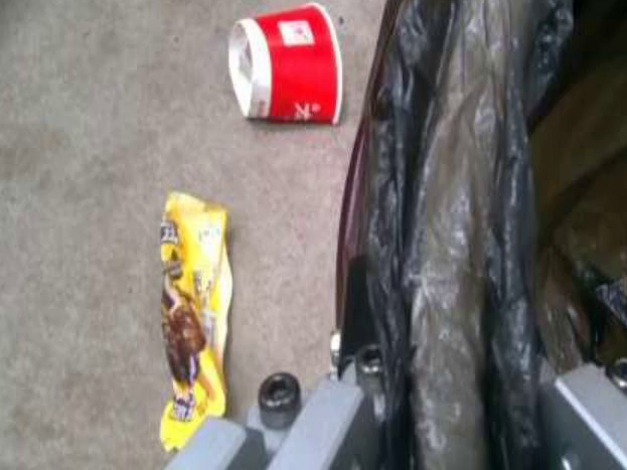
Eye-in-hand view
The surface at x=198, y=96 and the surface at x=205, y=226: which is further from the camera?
the surface at x=198, y=96
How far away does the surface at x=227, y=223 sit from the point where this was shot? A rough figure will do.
around 56 cm
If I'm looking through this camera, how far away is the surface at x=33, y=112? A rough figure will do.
around 65 cm
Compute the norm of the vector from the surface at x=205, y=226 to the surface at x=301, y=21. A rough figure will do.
around 22 cm
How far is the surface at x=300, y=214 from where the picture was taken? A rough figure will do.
around 56 cm
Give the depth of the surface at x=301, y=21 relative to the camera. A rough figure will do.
around 59 cm
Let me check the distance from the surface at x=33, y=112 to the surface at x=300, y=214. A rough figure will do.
around 35 cm
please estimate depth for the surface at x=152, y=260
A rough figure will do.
around 53 cm
